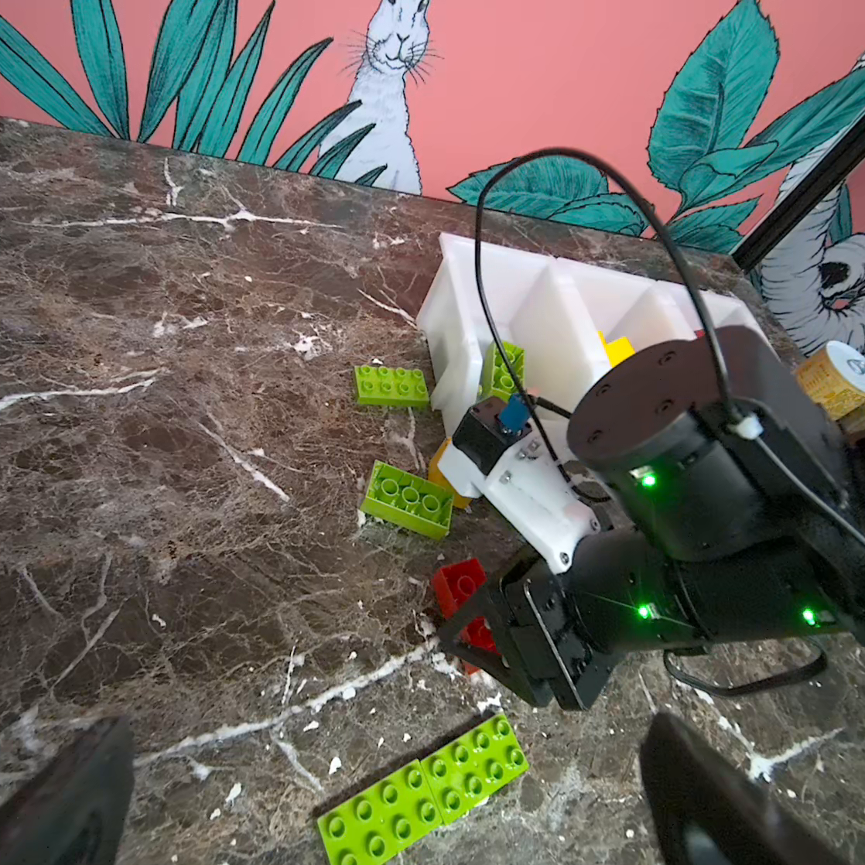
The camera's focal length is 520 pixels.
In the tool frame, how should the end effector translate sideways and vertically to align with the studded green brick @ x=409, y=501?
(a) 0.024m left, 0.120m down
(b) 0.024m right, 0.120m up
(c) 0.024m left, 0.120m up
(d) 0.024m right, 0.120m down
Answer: d
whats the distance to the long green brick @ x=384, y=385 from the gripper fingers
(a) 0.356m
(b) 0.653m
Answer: a
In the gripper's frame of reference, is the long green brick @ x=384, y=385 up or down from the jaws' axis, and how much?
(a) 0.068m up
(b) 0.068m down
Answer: b
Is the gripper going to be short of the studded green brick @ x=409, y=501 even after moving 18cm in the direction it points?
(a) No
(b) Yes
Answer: b
